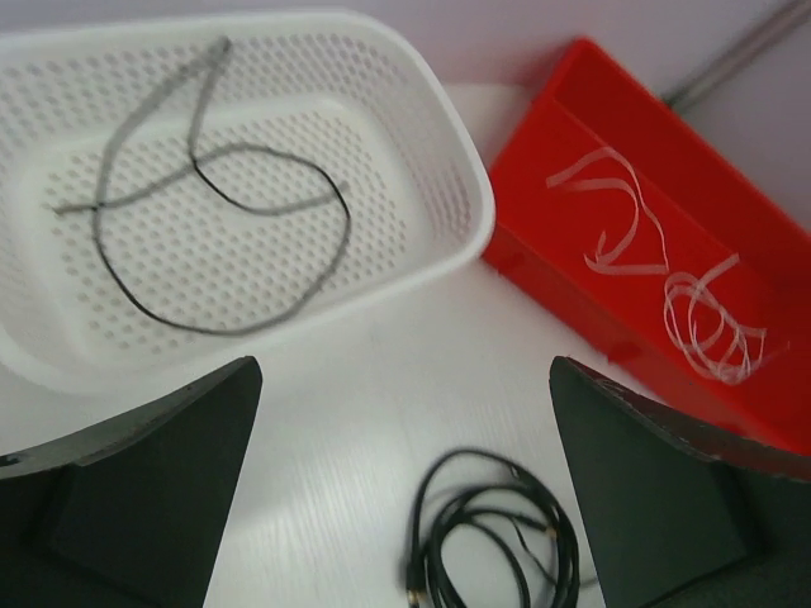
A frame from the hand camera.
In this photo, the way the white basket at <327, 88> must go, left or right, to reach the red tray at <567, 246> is right.
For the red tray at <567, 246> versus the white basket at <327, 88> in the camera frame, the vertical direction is down.
